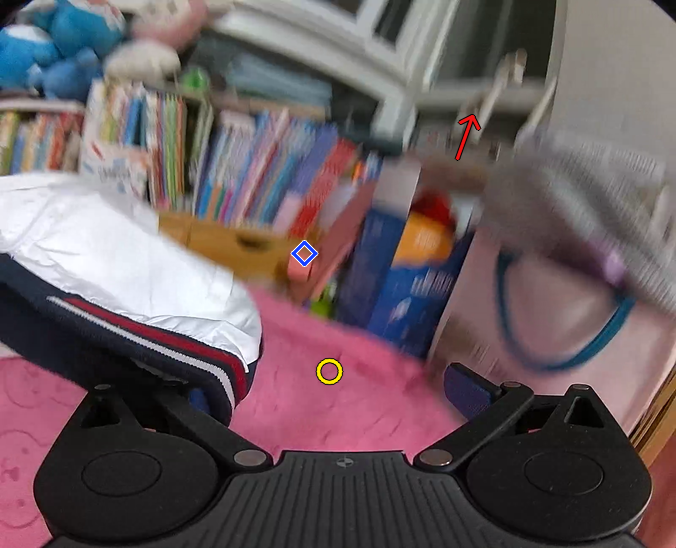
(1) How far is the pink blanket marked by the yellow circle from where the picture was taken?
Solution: 32.6 centimeters.
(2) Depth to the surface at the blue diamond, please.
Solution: 52.2 centimeters.
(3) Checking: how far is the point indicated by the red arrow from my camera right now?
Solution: 53.1 centimeters.
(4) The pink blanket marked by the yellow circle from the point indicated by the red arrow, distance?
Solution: 55.5 centimeters.
